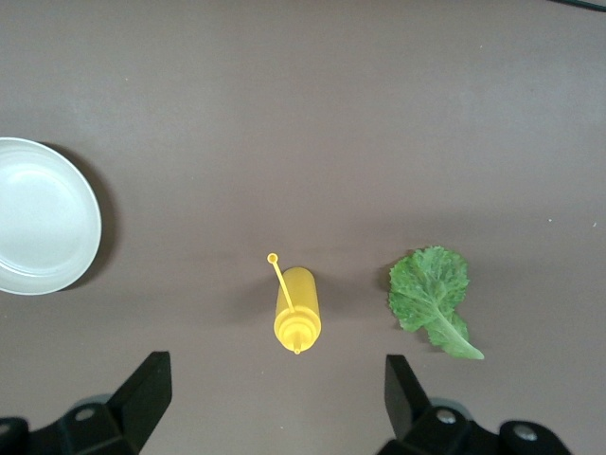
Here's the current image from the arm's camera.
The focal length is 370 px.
If the picture were mirrored horizontally, on which side of the yellow squeeze bottle at <296, 311> would the ruffled lettuce leaf show up, right or left?

left

To nest the yellow squeeze bottle at <296, 311> onto the ruffled lettuce leaf, which horizontal direction must the yellow squeeze bottle at <296, 311> move as the camera sees it: right or left?

right

